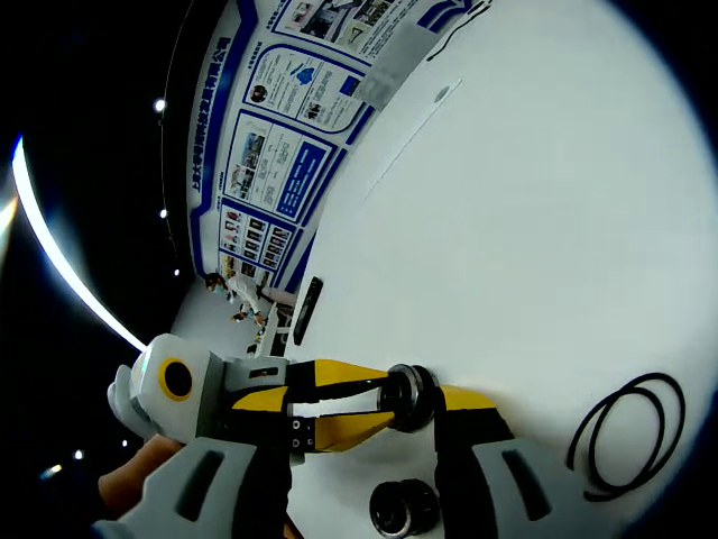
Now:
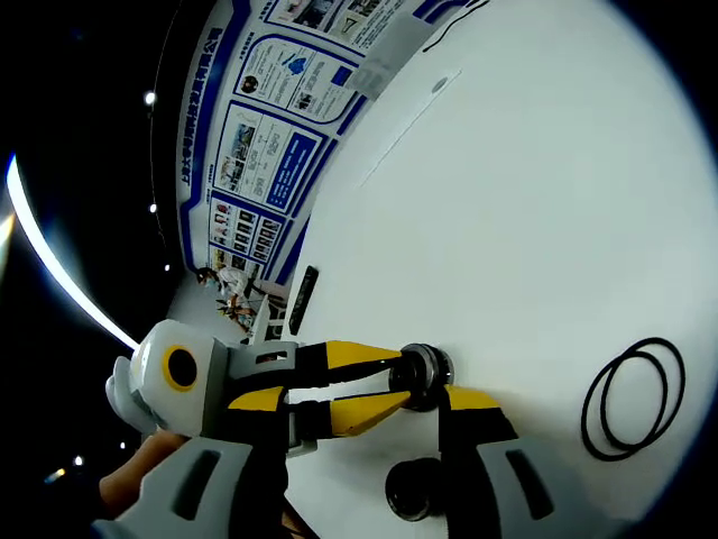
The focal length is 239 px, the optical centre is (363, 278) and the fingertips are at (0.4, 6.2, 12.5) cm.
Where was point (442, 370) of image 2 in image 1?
[428, 390]
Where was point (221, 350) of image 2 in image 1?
[217, 364]
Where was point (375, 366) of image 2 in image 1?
[361, 385]
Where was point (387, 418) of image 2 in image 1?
[372, 437]
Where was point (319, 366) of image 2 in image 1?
[307, 383]
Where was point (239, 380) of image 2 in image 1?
[233, 392]
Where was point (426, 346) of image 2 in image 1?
[413, 367]
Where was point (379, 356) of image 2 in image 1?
[366, 376]
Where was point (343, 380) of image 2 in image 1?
[332, 397]
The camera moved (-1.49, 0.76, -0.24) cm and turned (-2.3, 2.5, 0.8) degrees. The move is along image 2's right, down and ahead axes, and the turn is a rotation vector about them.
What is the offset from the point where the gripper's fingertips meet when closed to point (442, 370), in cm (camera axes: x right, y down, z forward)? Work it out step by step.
In image 1: (428, 390)
Lens distortion: significant, but it mostly cancels in the depth
Corrected for the turn = (428, 390) rotated by (2.3, -2.5, -0.8) degrees = (417, 377)
Parallax in x = 417 - 442 = -25 px
Pixels from centre = 417 - 363 = 54 px
Depth = (focal length * move right - pixels from centre * move ahead) / parallax = (239 * (-1.49) - 54 * (-0.24)) / (-25) = (-356.11 - (-12.96)) / (-25) = -343.15 / (-25) = 13.7 cm
Right of the camera ~ 5.0 cm
Down from the camera ~ 5.8 cm
From the fingertips = (right, down, depth) - fingertips = (5.0, 5.8, 13.7) - (0.4, 6.2, 12.5) = (4.6, -0.4, 1.2) cm
Between the fingers? maybe
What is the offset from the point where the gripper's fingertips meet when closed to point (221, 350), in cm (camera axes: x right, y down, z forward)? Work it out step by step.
In image 1: (217, 364)
Lens distortion: too large to triangulate
Estimated depth ~ 14.1 cm
Right of the camera ~ -10.0 cm
Down from the camera ~ 5.1 cm
From the fingertips = (right, down, depth) - fingertips = (-10.0, 5.1, 14.1) - (0.4, 6.2, 12.5) = (-10.4, -1.1, 1.6) cm
Between the fingers? no
